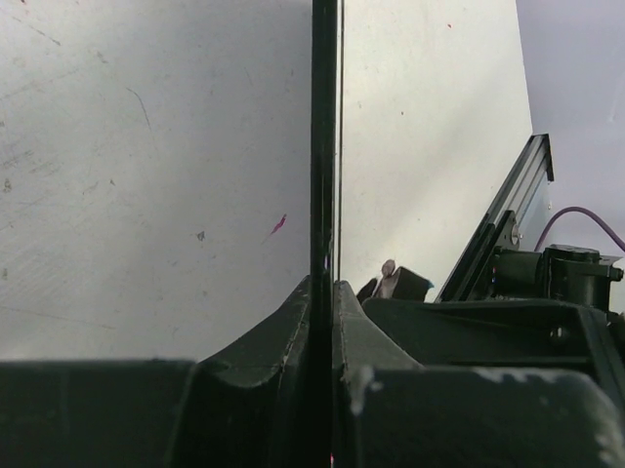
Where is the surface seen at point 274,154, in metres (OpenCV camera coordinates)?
(-0.023, -0.049, 0.264)

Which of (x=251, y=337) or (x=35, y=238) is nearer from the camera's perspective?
(x=251, y=337)

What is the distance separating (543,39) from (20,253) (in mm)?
687

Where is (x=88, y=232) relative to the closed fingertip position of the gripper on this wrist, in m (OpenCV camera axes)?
(-0.102, -0.019, 0.041)

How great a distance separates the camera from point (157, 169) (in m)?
0.211

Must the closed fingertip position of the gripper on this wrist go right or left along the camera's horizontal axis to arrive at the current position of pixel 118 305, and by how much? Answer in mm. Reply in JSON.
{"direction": "left", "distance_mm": 95}

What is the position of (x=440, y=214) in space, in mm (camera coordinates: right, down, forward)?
(135, -20, 435)

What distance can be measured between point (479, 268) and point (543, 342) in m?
0.376

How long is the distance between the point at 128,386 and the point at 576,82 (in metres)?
0.744

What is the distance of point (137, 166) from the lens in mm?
204

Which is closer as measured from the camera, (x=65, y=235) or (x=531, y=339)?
(x=531, y=339)

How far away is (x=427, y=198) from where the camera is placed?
412 mm

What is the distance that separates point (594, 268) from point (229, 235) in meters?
0.385

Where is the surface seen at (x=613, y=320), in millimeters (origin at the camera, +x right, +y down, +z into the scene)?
(105, 30, 138)

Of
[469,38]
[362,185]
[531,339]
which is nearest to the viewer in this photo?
[531,339]

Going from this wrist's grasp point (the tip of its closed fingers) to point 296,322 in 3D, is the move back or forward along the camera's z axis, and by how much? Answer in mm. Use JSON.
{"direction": "back", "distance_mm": 49}

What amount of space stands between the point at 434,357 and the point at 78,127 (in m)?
0.171

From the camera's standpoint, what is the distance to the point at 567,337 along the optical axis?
141 mm

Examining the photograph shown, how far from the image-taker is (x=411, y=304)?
0.527ft

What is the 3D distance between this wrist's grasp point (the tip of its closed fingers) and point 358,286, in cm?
19.2

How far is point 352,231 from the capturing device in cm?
32.6

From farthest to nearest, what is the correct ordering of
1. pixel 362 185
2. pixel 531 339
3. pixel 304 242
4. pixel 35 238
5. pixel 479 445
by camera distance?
1. pixel 362 185
2. pixel 304 242
3. pixel 35 238
4. pixel 531 339
5. pixel 479 445

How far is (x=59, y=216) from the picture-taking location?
0.595 ft

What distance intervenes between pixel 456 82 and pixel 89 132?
1.230ft

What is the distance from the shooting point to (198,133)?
0.740 ft

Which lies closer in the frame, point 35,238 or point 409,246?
point 35,238

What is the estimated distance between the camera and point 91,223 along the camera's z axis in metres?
0.190
